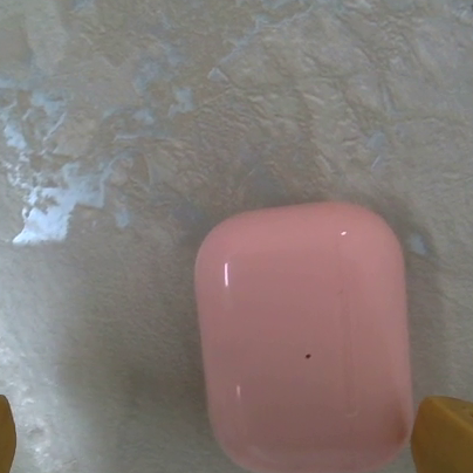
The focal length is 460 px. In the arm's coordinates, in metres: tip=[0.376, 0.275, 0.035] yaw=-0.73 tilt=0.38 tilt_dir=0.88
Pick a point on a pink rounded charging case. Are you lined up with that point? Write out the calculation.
Pink rounded charging case: at (301, 297)
Where the gripper would land: (213, 407)
Offset right in the image ≈ 0.018 m
Offset up in the image ≈ 0.024 m
Image right, in the arm's axes = (cos(yaw), sin(yaw)) = (cos(-0.73), sin(-0.73)) = (0.745, -0.667)
Image up, in the arm's axes = (-sin(yaw), cos(yaw)) = (0.667, 0.745)
Move = offset right × image right + offset up × image up = 0.018 × (0.745, -0.667) + 0.024 × (0.667, 0.745) = (0.029, 0.006) m
Target = tip + move = (0.376, 0.275) + (0.029, 0.006) = (0.405, 0.281) m
Distance to move = √(0.029² + 0.006²) = 0.030 m
Lined up (within 0.02 m)? 0.030 ≥ 0.02, so no
